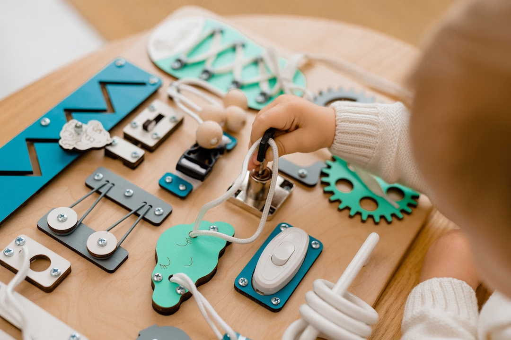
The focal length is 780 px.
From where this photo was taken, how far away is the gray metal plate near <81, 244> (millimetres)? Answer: Looks like 559 millimetres.
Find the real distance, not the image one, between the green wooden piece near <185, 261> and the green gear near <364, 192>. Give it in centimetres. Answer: Around 16.2 centimetres.
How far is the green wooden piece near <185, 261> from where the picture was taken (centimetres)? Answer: About 55.6 centimetres from the camera.
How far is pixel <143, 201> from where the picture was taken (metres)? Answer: Close to 0.593 metres.
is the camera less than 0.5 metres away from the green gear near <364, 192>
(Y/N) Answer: N
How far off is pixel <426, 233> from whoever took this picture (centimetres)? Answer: 61.7 centimetres or so.
